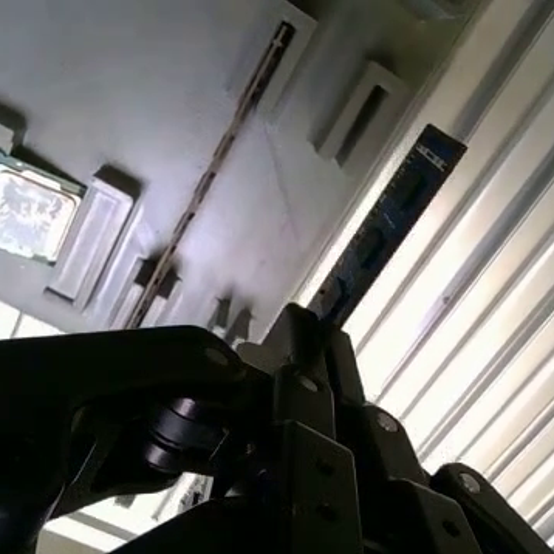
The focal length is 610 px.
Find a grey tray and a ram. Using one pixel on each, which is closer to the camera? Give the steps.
Grey tray: at (98, 78), depth ≈ 21.9 cm
Ram: at (389, 215), depth ≈ 14.0 cm
Compare the depths: 14.0 < 21.9
Closer: ram
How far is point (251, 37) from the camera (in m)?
0.211
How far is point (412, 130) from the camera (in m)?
0.234
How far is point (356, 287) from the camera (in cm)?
14.6
